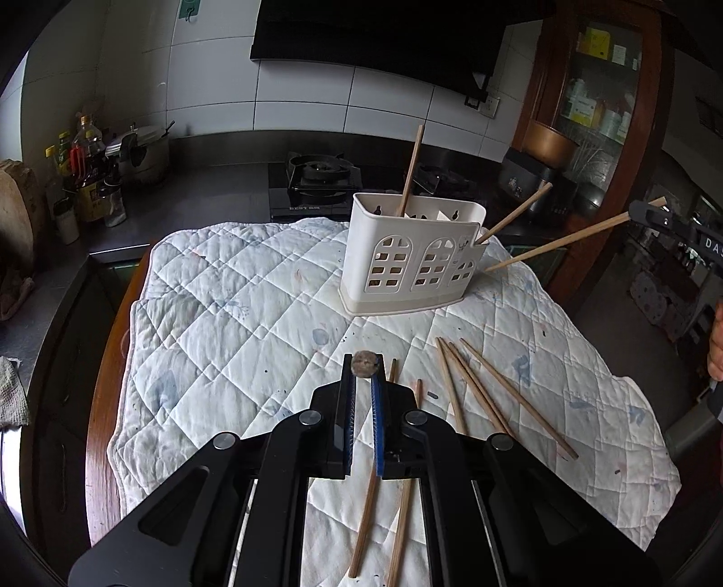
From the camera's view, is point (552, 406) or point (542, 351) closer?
point (552, 406)

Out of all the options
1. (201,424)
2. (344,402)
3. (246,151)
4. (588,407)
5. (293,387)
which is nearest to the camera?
(344,402)

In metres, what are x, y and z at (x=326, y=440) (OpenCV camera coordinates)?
(-0.011, 0.041, 0.070)

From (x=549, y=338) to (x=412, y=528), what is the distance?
1.207ft

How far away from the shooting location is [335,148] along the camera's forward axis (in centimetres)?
92.7

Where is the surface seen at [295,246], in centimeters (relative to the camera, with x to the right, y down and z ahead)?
(-11.6, -7.7, 45.5)

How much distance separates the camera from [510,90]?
0.915m

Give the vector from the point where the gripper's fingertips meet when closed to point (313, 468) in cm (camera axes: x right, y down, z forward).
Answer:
(-1.3, 1.2, -6.8)

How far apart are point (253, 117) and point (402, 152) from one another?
58.9 cm

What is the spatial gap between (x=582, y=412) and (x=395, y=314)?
323 millimetres

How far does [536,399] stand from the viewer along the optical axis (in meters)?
0.297

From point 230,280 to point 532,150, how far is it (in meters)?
1.073

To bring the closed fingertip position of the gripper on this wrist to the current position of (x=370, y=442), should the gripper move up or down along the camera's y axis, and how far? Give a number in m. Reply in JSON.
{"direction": "down", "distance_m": 0.108}

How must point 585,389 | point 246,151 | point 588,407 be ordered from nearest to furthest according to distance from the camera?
point 588,407 < point 585,389 < point 246,151

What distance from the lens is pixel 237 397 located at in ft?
0.804

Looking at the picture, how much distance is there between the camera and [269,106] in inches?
29.95

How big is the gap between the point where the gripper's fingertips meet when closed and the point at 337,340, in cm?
19.9

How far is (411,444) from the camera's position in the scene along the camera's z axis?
69 mm

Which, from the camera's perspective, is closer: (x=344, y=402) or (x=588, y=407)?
(x=344, y=402)

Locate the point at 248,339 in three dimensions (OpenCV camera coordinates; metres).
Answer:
(-0.136, 0.055, 0.302)

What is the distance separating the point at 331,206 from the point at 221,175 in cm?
40.5

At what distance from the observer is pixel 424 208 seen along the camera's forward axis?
352mm

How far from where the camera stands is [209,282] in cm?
35.4

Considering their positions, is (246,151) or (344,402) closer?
(344,402)

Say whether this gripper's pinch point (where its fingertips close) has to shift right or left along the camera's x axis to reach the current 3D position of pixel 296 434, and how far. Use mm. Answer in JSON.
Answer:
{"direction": "left", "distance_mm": 18}

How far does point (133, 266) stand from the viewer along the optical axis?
44.3 cm

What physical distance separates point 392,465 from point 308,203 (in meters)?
0.650
